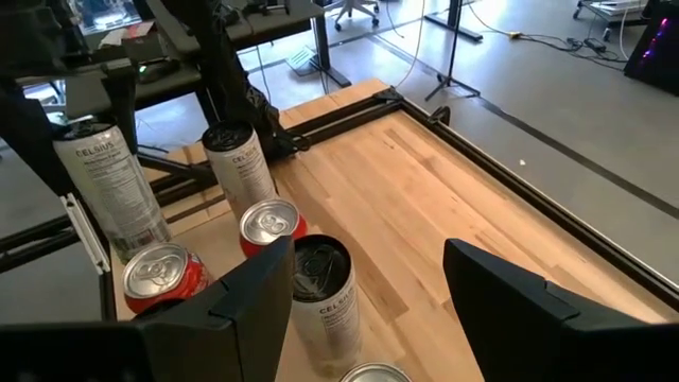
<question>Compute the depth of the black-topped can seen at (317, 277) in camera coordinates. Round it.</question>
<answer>About 0.24 metres</answer>
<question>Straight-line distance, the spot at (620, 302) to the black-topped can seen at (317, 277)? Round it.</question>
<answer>About 0.52 metres</answer>
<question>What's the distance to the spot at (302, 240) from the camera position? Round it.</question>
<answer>About 0.26 metres</answer>
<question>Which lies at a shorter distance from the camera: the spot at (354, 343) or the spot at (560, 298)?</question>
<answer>The spot at (560, 298)</answer>
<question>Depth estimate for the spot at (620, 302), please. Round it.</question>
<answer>About 0.51 metres</answer>
